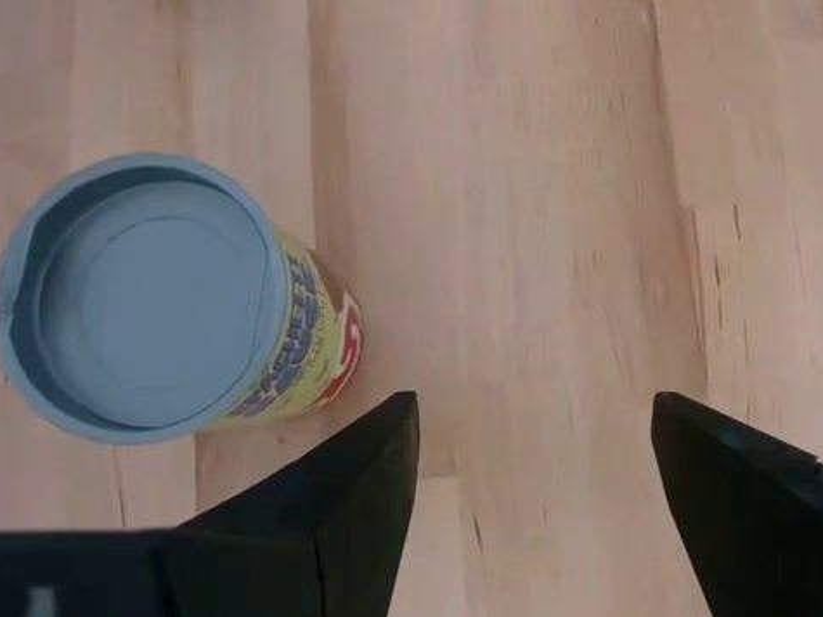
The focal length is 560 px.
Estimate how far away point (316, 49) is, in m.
0.220
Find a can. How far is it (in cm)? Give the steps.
Position in the image: (177, 319)
Endpoints: (147, 155), (194, 430)
Span in pixels = √((194 - 147)² + (430 - 155)²) = 279 px
Physical span ≈ 6.2 cm
Depth = focal length · physical span / span in pixels = 560 · 6.2 / 279 = 12.4 cm
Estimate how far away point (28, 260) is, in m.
0.123
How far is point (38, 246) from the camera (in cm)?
12.5
